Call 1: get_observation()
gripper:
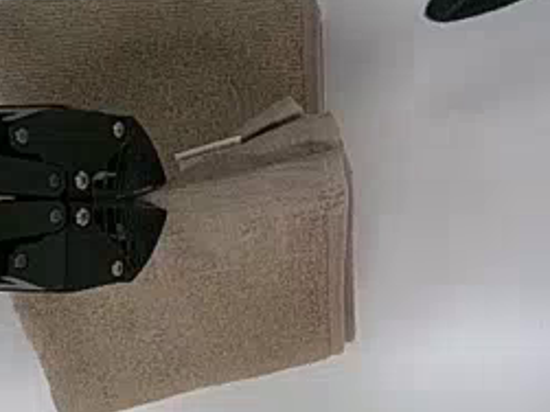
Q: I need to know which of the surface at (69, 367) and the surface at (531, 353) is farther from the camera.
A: The surface at (531, 353).
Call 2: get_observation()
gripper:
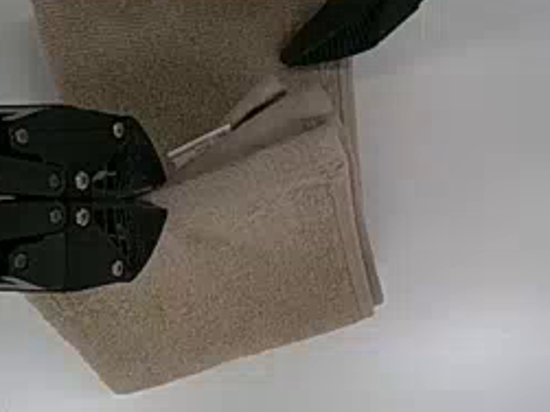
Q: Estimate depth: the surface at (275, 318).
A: 11.5 inches.
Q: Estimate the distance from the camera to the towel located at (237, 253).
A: 10.4 inches.
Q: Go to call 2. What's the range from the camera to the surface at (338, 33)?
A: 10.4 inches.
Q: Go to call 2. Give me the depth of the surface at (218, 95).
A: 11.4 inches.
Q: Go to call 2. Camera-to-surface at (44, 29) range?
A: 10.5 inches.
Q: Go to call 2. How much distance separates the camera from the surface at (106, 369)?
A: 11.1 inches.
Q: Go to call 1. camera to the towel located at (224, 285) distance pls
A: 9.6 inches.
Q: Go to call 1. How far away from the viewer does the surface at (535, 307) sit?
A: 14.1 inches.
